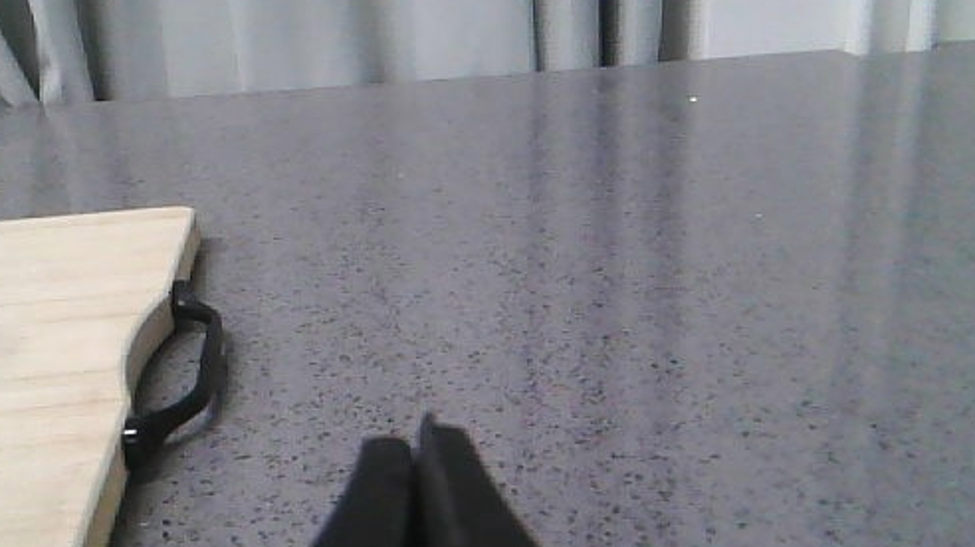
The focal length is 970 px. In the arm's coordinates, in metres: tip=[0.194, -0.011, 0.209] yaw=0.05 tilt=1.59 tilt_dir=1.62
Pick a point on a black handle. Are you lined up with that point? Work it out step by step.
Black handle: at (205, 379)
Spot straight below the gripper: below the picture
Error right in the picture ≈ -0.077 m
Error up in the picture ≈ 0.182 m
Picture right, in the arm's axes = (cos(yaw), sin(yaw)) = (cos(0.05), sin(0.05)) = (0.999, 0.050)
Picture up, in the arm's axes = (-sin(yaw), cos(yaw)) = (-0.050, 0.999)
Move = error right × picture right + error up × picture up = -0.077 × (0.999, 0.050) + 0.182 × (-0.050, 0.999) = (-0.086, 0.178) m
Target = tip + move = (0.194, -0.011) + (-0.086, 0.178) = (0.108, 0.167) m
Length of the move = √((-0.086)² + 0.178²) = 0.198 m
Lined up (within 0.02 m)? 0.198 ≥ 0.02, so no
